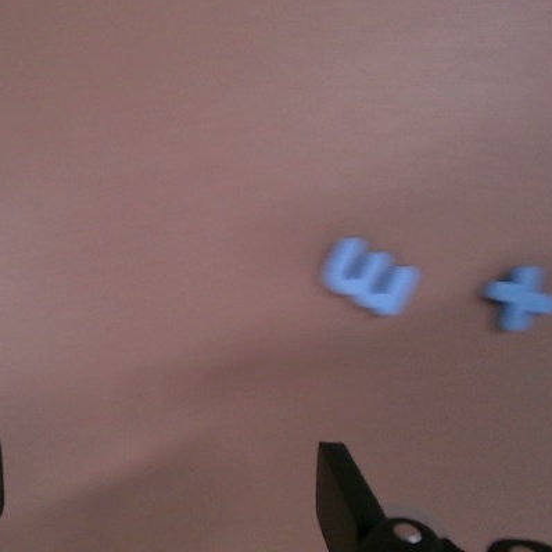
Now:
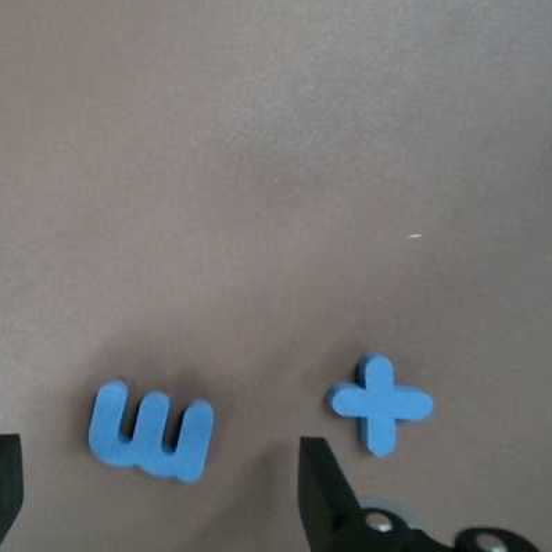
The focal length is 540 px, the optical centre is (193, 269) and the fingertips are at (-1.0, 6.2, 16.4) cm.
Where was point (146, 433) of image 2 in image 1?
[364, 275]
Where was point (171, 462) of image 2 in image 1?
[378, 298]
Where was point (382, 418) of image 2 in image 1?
[524, 306]
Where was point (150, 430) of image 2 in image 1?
[368, 274]
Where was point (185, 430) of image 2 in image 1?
[393, 280]
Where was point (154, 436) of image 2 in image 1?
[371, 278]
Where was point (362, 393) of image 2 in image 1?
[513, 287]
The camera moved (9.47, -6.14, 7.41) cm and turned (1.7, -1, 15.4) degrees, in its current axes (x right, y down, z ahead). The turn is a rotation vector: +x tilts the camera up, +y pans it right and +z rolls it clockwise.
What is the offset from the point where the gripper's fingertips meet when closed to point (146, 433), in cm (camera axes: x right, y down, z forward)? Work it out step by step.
Match in image 1: (364, 275)
Lens distortion: small
Corrected for the turn = (364, 275) rotated by (-1.7, 1, -15.4) degrees = (372, 244)
Parallax in x = 372 − 146 = 226 px
Pixels from centre = 372 − 193 = 179 px
Depth = (focal length × move right − pixels from centre × move ahead) ÷ parallax = (540 × 9.47 − 179 × 7.41) ÷ 226 = (5113.8 − 1326.39) ÷ 226 = 3787.41 ÷ 226 = 16.8 cm
Right of the camera = (x − centre x) × depth ÷ focal length = (146 − 193) × 16.8 ÷ 540 = -1.5 cm
Down from the camera = (y − centre y) × depth ÷ focal length = (433 − 269) × 16.8 ÷ 540 = 5.1 cm
From the fingertips = (right, down, depth) − fingertips = (-1.5, 5.1, 16.8) − (-1.0, 6.2, 16.4) = (-0.5, -1.1, 0.4) cm
Is that point where the fingertips would close? maybe
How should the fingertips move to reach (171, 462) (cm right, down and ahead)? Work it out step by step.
Match in image 1: (378, 298)
Lens distortion: small
Corrected for the turn = (378, 298) rotated by (-1.7, 1, -15.4) degrees = (392, 262)
Parallax in x = 392 − 171 = 221 px
Pixels from centre = 392 − 193 = 199 px
Depth = (focal length × move right − pixels from centre × move ahead) ÷ parallax = (540 × 9.47 − 199 × 7.41) ÷ 221 = (5113.8 − 1474.59) ÷ 221 = 3639.21 ÷ 221 = 16.5 cm
Right of the camera = (x − centre x) × depth ÷ focal length = (171 − 193) × 16.5 ÷ 540 = -0.7 cm
Down from the camera = (y − centre y) × depth ÷ focal length = (462 − 269) × 16.5 ÷ 540 = 5.9 cm
From the fingertips = (right, down, depth) − fingertips = (-0.7, 5.9, 16.5) − (-1.0, 6.2, 16.4) = (0.3, -0.3, 0.1) cm
Is that point where the fingertips would close? yes
